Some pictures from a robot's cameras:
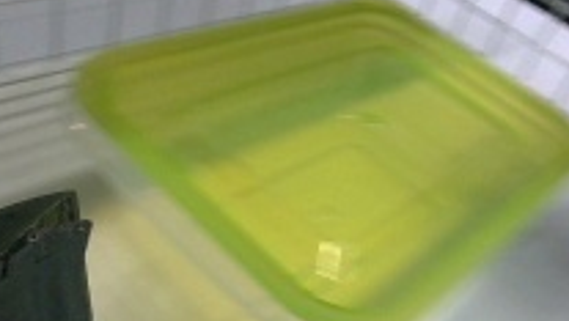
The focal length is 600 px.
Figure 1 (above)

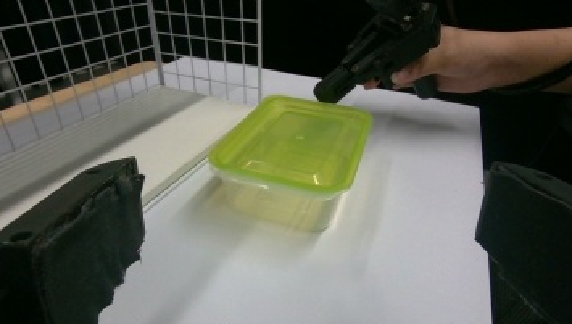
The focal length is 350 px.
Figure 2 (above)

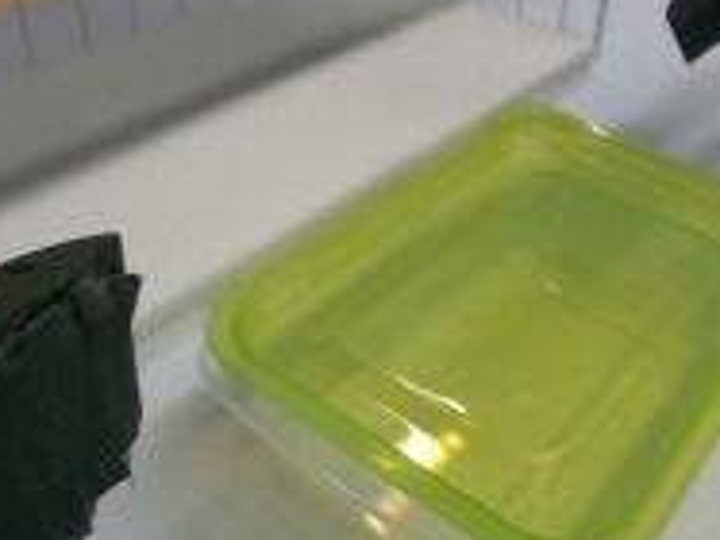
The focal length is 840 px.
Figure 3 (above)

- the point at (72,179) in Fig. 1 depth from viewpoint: 20.0 centimeters
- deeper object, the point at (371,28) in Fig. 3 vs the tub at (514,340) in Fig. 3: the point at (371,28) in Fig. 3
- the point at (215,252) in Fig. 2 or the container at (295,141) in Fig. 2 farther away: the container at (295,141) in Fig. 2
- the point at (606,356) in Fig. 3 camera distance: 25.5 centimeters
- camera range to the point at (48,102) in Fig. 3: 34.2 centimeters
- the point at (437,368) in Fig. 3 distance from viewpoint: 25.1 centimeters
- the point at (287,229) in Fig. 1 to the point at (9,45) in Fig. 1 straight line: 13.9 centimeters
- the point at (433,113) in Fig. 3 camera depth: 34.4 centimeters
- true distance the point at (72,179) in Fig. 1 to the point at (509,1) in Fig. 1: 38.9 centimeters
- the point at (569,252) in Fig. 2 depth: 6.9 centimeters
